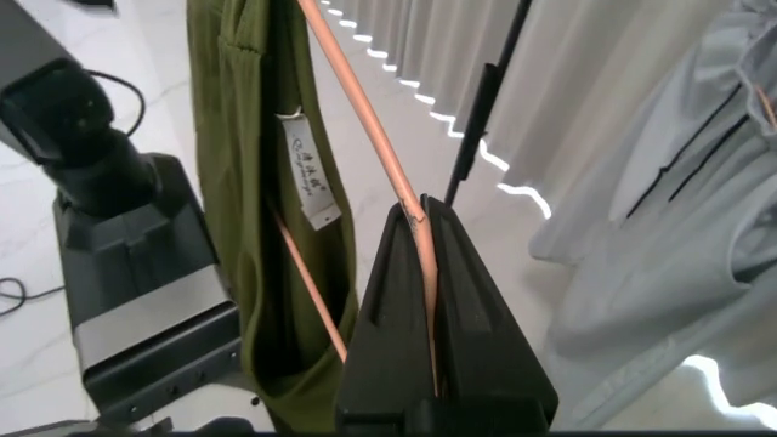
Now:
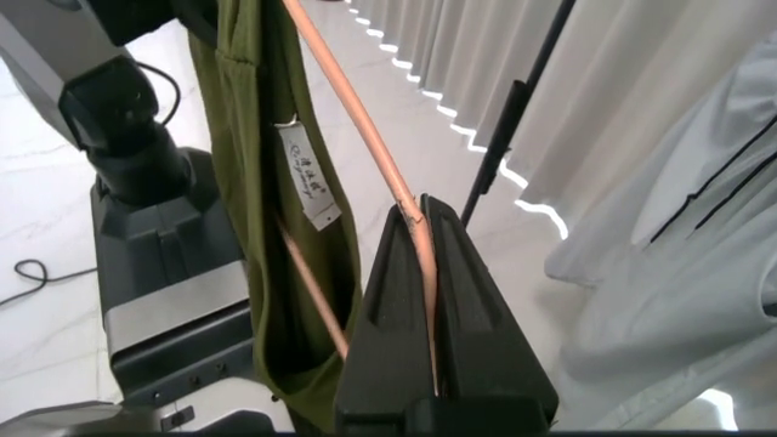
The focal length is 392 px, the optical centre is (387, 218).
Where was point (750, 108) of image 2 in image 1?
[715, 78]
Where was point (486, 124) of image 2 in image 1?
[463, 109]
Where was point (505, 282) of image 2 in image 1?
[492, 266]
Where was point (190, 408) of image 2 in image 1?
[167, 419]
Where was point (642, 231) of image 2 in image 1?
[619, 207]
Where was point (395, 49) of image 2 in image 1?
[369, 39]
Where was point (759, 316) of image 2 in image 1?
[730, 283]
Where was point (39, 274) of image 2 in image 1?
[17, 293]
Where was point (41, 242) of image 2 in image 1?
[18, 259]
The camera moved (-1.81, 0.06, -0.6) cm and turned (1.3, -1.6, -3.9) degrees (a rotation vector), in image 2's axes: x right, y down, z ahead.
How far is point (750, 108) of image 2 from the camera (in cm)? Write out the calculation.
Same point in image 1: (715, 78)
Lens distortion: too large to triangulate
Depth by eye: about 49.8 cm
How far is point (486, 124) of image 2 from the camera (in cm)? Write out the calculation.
Same point in image 1: (463, 109)
Lens distortion: small
With the camera's turn undone = (463, 109) rotated by (-1.3, 1.6, 3.9) degrees = (481, 124)
Shift in x = 481 - 486 = -5 px, too small to triangulate
Depth by eye: about 178.4 cm
